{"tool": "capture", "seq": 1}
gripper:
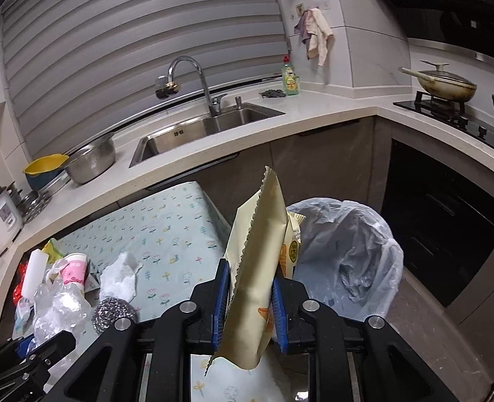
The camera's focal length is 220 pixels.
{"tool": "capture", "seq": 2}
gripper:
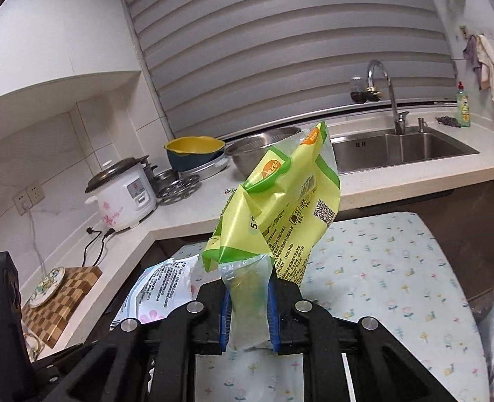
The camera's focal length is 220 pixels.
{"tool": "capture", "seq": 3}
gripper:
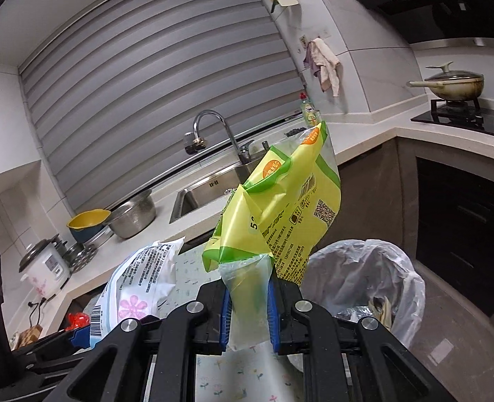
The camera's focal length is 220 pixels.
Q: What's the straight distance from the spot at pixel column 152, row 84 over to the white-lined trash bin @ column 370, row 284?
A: ~1303 millimeters
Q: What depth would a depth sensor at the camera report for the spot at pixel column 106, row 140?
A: ~1029 millimeters
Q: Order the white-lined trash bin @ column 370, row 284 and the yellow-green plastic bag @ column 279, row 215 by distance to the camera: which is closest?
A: the yellow-green plastic bag
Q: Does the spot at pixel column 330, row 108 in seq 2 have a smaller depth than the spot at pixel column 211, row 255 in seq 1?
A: no
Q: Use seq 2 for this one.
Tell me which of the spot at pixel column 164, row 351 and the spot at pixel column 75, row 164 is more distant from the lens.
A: the spot at pixel column 75, row 164
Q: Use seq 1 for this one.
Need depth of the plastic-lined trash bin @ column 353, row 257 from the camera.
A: ~411 millimeters
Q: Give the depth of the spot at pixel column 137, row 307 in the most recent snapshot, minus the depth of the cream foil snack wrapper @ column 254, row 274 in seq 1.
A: 42 millimeters
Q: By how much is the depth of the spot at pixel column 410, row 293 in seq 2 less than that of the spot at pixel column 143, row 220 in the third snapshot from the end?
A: 236 millimeters
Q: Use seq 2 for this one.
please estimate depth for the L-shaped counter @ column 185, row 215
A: ~656 millimeters
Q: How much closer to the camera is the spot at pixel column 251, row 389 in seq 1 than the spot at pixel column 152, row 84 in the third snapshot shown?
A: 827 millimeters
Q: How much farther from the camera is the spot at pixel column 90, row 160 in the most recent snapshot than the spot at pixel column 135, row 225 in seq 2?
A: 314 millimeters
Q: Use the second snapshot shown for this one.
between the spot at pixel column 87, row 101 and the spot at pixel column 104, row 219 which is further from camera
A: the spot at pixel column 87, row 101
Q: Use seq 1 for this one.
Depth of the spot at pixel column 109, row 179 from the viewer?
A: ~619 millimeters
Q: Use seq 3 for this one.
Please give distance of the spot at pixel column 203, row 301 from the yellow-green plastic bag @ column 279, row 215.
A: ~63 millimeters
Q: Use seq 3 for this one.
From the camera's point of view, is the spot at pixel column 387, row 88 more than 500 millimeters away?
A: yes
